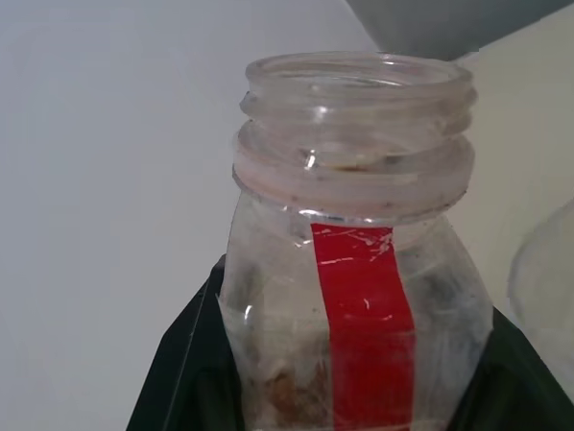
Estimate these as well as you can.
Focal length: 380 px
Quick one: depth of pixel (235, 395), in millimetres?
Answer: 62
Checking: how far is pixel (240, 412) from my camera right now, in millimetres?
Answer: 63
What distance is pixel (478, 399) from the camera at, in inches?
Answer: 2.5
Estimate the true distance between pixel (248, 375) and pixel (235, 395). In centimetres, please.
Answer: 0.4
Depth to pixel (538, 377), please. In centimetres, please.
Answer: 6.1
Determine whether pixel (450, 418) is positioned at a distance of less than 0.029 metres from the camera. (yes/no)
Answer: No.
